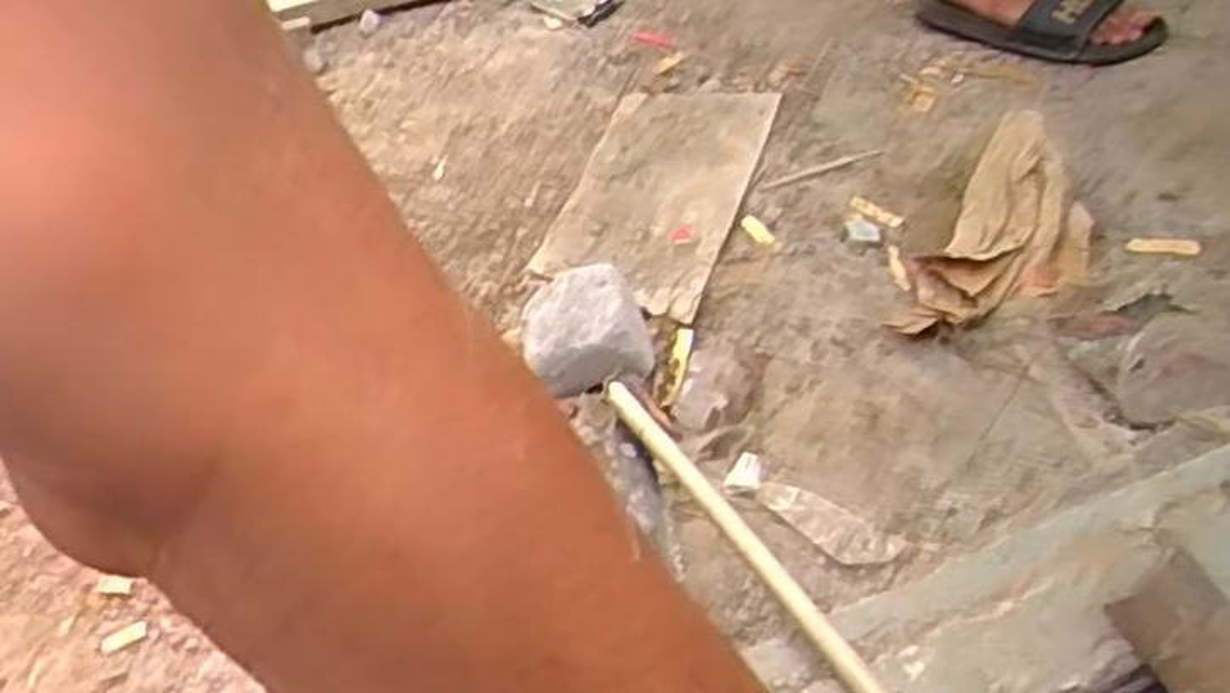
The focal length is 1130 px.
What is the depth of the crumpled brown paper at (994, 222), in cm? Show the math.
Edges: (1040, 113), (897, 332)
True span ≈ 24.1 cm
Span in the image = √((1040 - 897)² + (332 - 113)²) = 262 px
Distance = focal length · true span / span in the image = 1130 · 24.1 / 262 = 103.9 cm
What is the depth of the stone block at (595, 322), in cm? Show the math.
Edges: (520, 345), (643, 315)
True span ≈ 11.0 cm
Span in the image = √((643 - 520)² + (345 - 315)²) = 127 px
Distance = focal length · true span / span in the image = 1130 · 11.0 / 127 = 97.9 cm
